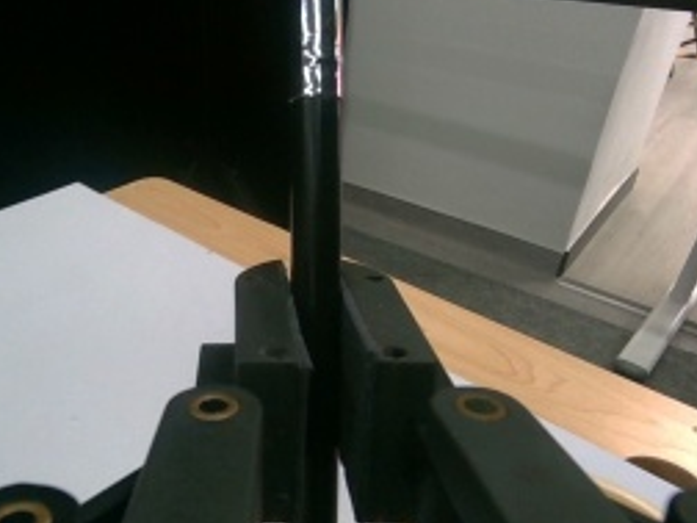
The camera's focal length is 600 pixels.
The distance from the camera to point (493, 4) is 156 cm.
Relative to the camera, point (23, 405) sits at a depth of 33 cm.
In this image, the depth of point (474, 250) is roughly 184 cm.
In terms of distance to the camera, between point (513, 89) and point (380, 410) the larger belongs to point (513, 89).
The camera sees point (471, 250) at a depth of 184 cm.
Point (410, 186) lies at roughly 191 cm from the camera.
